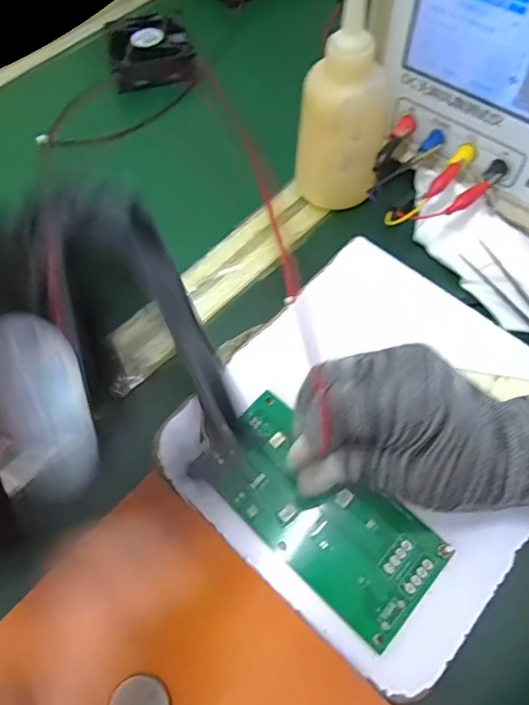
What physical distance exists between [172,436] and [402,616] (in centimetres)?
15.5

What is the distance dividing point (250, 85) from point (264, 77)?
0.02 meters

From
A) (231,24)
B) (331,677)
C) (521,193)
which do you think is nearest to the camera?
(331,677)

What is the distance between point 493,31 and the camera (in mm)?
299

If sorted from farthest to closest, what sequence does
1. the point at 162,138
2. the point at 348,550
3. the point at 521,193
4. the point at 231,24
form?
the point at 231,24 > the point at 162,138 > the point at 521,193 > the point at 348,550

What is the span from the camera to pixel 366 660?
9.63 inches

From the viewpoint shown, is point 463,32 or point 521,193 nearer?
point 463,32

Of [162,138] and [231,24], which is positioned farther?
[231,24]

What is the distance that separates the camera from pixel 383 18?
0.34 m

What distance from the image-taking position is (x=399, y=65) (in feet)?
1.15

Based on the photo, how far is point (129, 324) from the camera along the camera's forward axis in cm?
35.3

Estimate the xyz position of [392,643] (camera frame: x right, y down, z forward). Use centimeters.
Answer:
(6.4, 14.5, 24.9)

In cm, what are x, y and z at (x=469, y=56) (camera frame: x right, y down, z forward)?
(13.0, -18.7, 31.8)

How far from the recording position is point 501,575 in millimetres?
259

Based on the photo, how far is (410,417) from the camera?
214mm

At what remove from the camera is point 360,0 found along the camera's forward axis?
28.9 centimetres

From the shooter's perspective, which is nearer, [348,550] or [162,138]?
[348,550]

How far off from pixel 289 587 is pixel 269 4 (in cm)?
56.7

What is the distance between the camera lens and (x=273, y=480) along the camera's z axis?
0.925 ft

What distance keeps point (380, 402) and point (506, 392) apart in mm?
122

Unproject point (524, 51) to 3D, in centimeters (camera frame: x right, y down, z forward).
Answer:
(15.3, -17.7, 29.6)

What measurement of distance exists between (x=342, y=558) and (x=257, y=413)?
0.09 m

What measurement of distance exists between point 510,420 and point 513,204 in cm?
19.6
